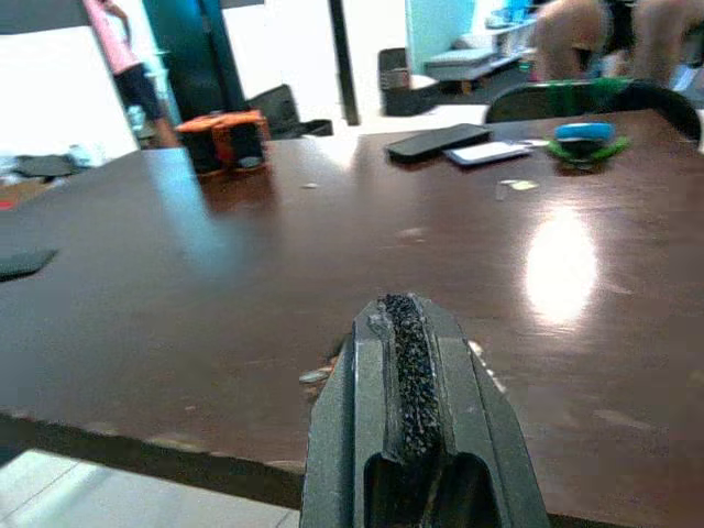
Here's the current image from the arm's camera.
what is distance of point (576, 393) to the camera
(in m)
0.251 meters.

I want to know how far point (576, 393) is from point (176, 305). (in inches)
13.0 inches.

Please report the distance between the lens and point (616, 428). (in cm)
23.0 centimeters.

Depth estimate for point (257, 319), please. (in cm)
36.9 centimeters.

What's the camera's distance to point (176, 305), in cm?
41.1 centimeters.

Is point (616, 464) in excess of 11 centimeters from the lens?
Yes.

